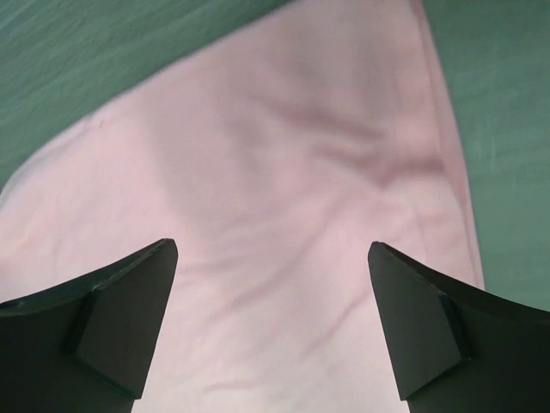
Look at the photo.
What's the camera depth reading for the spot at pixel [59, 171]? Use inches. Digits only.
Answer: 10.7
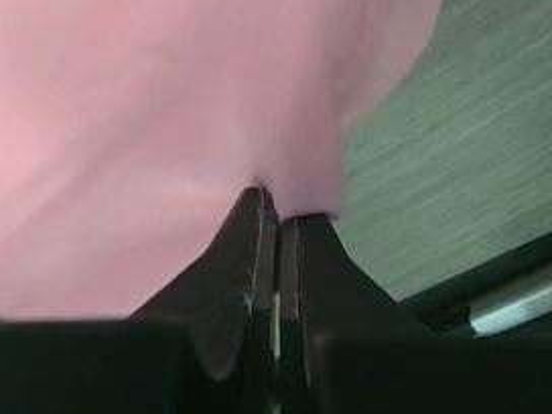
What's the camera depth reading for the spot at pixel [281, 27]? Use inches. Digits only.
Answer: 10.1
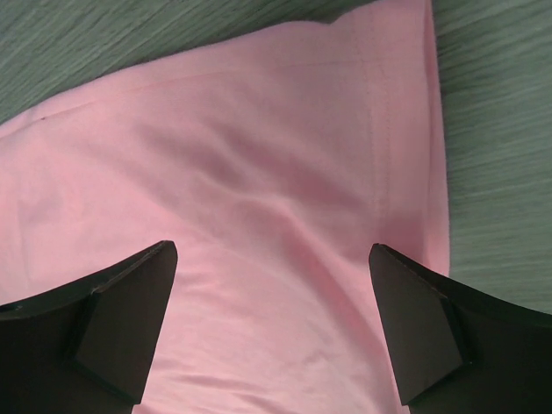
What's the camera depth reading for the spot at pixel [42, 132]? Use inches. Digits only.
Answer: 7.7
